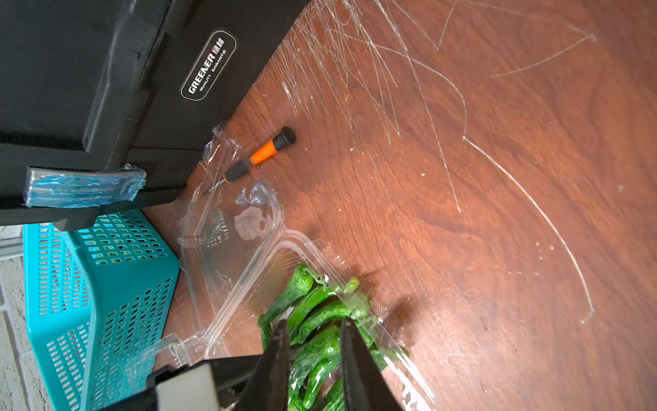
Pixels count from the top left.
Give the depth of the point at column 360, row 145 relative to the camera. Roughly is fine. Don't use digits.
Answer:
Eighteen centimetres.
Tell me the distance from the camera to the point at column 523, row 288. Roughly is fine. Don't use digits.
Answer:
Fourteen centimetres.
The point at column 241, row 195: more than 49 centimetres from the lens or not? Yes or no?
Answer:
No.
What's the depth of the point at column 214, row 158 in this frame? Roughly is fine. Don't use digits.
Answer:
Twenty-six centimetres.
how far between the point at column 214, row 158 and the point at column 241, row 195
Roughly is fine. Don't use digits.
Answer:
Six centimetres.
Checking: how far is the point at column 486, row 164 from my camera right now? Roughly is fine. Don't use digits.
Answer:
Fourteen centimetres.
